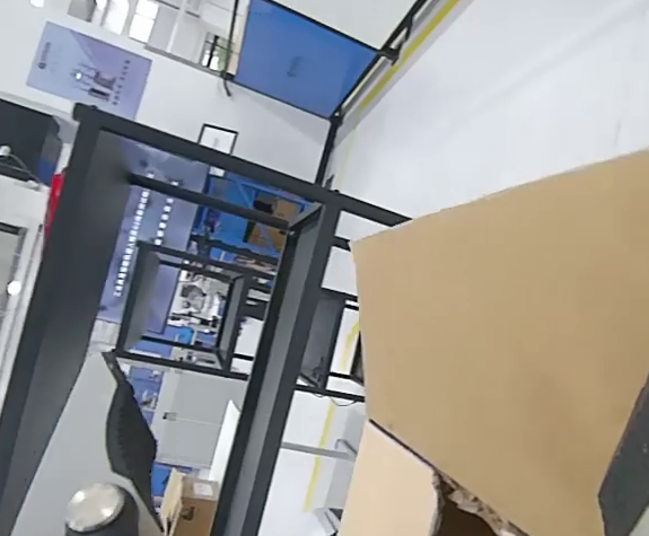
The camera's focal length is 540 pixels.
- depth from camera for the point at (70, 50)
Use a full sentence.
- From the look of it, the point at (70, 50) is 10.8 feet from the camera.
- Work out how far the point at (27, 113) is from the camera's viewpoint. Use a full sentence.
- From the look of it, the point at (27, 113) is 11.1 feet from the camera.
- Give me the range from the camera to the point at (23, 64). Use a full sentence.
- From where the picture was taken, the point at (23, 64) is about 11.0 feet away.
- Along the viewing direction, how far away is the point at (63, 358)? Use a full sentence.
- In this image, the depth of the point at (63, 358) is roughly 2.8 feet.
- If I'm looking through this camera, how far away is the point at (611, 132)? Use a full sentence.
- The point at (611, 132) has a depth from the camera of 4.5 feet.
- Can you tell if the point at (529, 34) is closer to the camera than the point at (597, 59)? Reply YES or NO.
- NO
